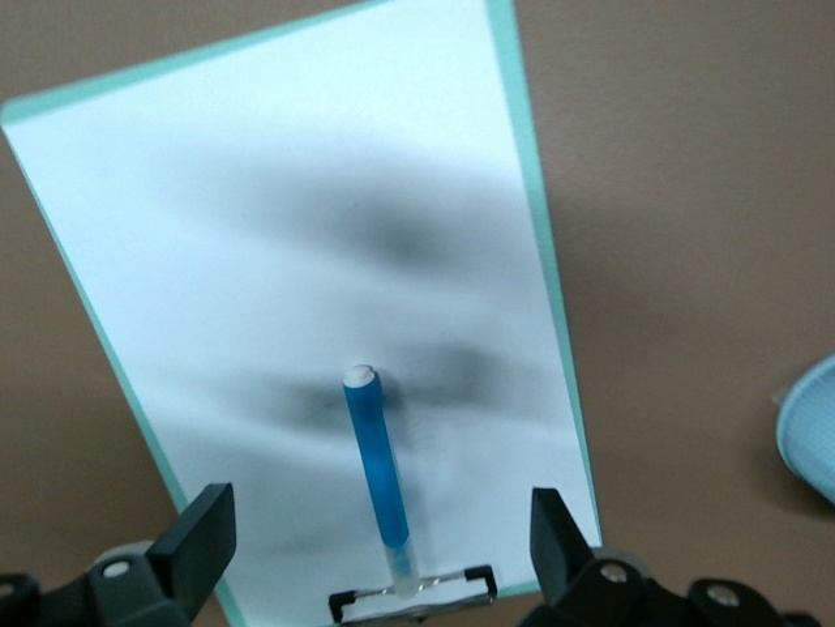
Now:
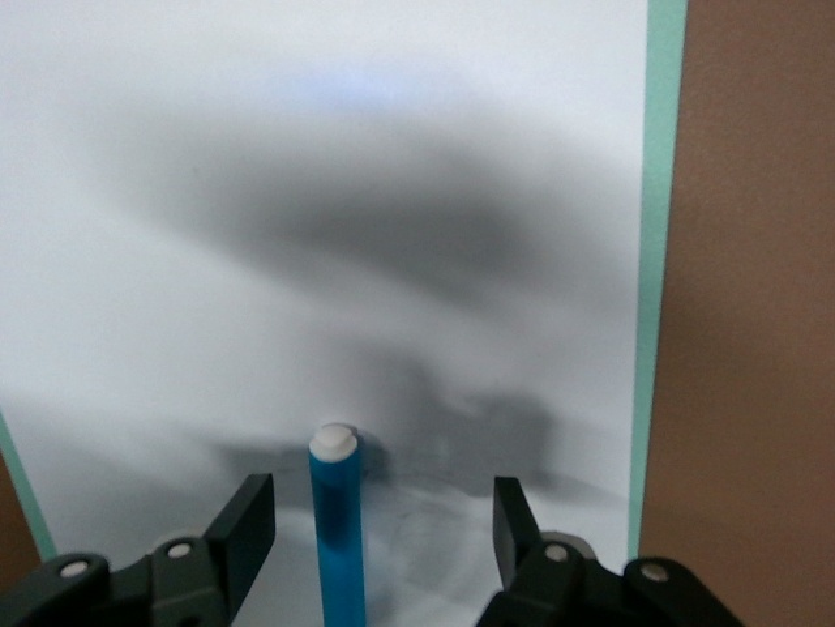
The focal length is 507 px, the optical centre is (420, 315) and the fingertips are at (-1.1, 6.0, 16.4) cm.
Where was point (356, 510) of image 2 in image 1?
[382, 422]
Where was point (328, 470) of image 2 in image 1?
[357, 394]
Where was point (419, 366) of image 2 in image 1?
[405, 324]
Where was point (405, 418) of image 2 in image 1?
[403, 359]
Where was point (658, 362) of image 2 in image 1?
[567, 317]
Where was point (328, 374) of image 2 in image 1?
[346, 330]
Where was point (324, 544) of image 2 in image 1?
[363, 445]
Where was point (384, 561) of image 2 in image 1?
[408, 457]
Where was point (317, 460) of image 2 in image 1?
[348, 387]
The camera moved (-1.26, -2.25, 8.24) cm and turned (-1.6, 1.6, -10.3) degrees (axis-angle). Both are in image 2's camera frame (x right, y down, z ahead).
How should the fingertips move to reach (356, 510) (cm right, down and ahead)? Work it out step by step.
Match in image 1: (382, 422)
Lens distortion: small
Corrected for the turn = (382, 422) rotated by (1.6, -1.6, 10.3) degrees = (351, 398)
Parallax in y = 398 − 510 = -112 px
Pixels from centre = 398 − 315 = 83 px
Depth = (focal length × move down − pixels from centre × move ahead) / parallax = (507 × (-2.25) − 83 × 8.24) / (-112) = (-1140.75 − 683.92) / (-112) = -1824.67 / (-112) = 16.3 cm
Right of the camera = (x − centre x) × depth / focal length = (356 − 420) × 16.3 / 507 = -2.1 cm
Down from the camera = (y − centre y) × depth / focal length = (510 − 315) × 16.3 / 507 = 6.3 cm
From the fingertips = (right, down, depth) − fingertips = (-2.1, 6.3, 16.3) − (-1.1, 6.0, 16.4) = (-1.0, 0.3, -0.1) cm
Between the fingers? yes
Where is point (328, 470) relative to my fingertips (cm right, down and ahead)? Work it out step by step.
Match in image 1: (357, 394)
Lens distortion: small
Corrected for the turn = (357, 394) rotated by (1.6, -1.6, 10.3) degrees = (331, 366)
Parallax in y = 366 − 470 = -104 px
Pixels from centre = 366 − 315 = 51 px
Depth = (focal length × move down − pixels from centre × move ahead) / parallax = (507 × (-2.25) − 51 × 8.24) / (-104) = (-1140.75 − 420.24) / (-104) = -1560.99 / (-104) = 15.0 cm
Right of the camera = (x − centre x) × depth / focal length = (328 − 420) × 15.0 / 507 = -2.7 cm
Down from the camera = (y − centre y) × depth / focal length = (470 − 315) × 15.0 / 507 = 4.6 cm
From the fingertips = (right, down, depth) − fingertips = (-2.7, 4.6, 15.0) − (-1.1, 6.0, 16.4) = (-1.6, -1.4, -1.4) cm
Between the fingers? maybe
